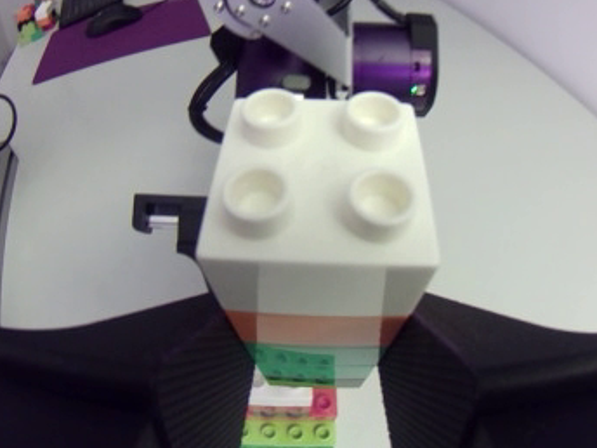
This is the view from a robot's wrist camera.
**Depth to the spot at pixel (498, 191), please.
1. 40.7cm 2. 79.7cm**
1. 40.7cm

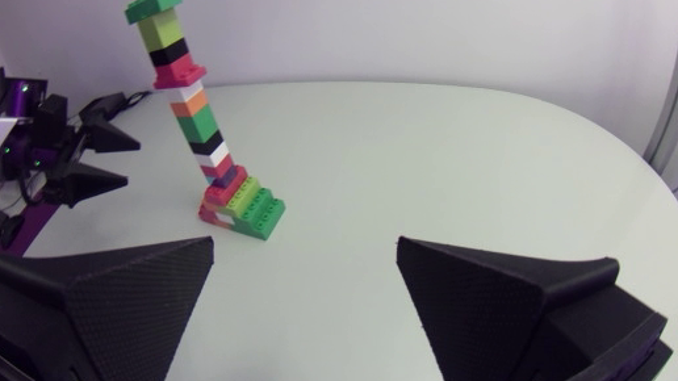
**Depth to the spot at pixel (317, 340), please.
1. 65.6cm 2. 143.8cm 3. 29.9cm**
3. 29.9cm

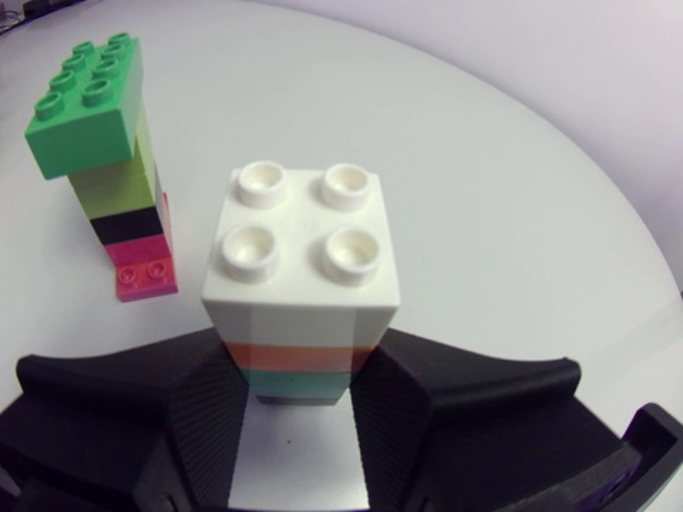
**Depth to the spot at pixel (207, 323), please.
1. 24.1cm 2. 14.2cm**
2. 14.2cm

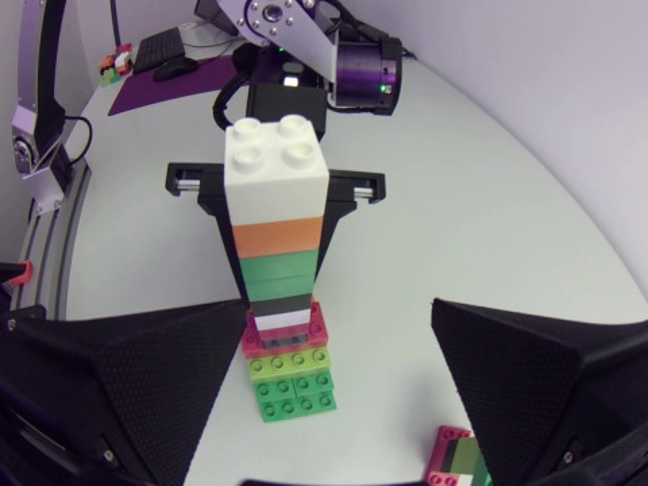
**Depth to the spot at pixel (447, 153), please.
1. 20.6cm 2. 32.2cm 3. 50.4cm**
3. 50.4cm

